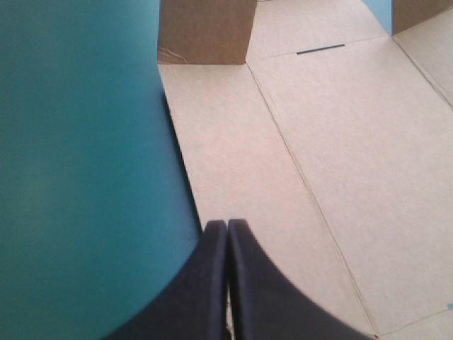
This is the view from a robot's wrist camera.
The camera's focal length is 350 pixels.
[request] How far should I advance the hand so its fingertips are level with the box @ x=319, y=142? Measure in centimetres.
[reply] Roughly 17.5 cm.
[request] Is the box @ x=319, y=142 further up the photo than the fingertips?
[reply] Yes.
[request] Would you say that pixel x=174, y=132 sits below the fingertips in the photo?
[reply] No.
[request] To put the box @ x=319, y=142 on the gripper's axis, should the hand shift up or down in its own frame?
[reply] Down.
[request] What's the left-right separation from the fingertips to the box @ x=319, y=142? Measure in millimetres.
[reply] Right by 80 mm.
